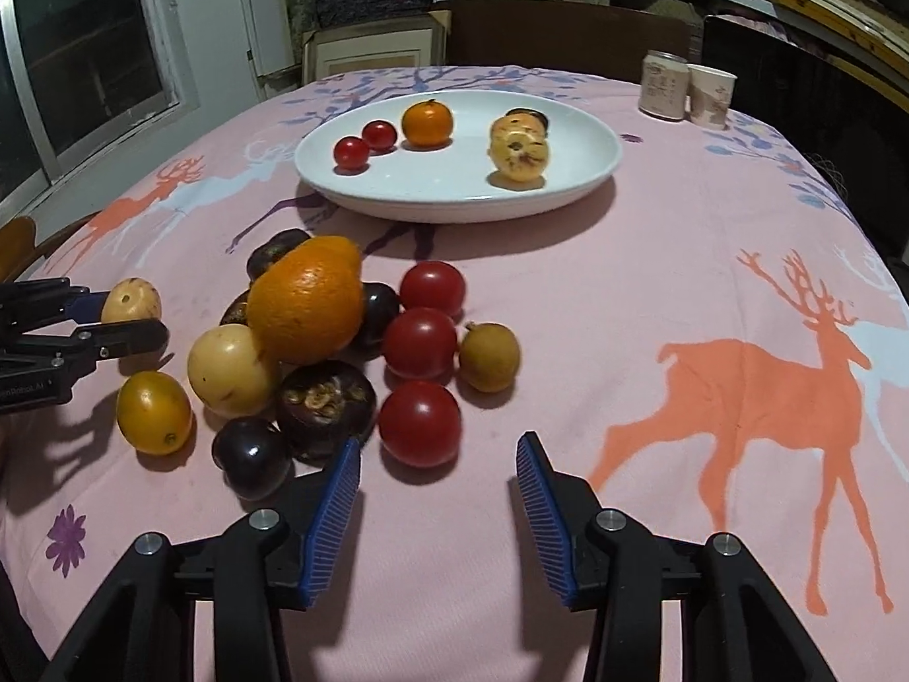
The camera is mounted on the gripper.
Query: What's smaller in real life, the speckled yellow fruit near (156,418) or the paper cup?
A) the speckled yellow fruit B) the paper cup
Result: A) the speckled yellow fruit
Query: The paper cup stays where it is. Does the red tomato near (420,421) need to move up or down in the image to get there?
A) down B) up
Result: B) up
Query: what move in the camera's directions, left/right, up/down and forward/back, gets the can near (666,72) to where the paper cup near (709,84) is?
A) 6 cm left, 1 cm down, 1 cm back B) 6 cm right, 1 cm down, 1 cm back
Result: B) 6 cm right, 1 cm down, 1 cm back
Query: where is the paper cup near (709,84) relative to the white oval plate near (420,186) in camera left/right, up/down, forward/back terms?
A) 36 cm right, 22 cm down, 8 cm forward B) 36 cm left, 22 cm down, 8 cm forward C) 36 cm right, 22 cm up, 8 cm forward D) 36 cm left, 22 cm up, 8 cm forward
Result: C) 36 cm right, 22 cm up, 8 cm forward
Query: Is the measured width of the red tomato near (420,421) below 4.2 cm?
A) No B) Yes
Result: B) Yes
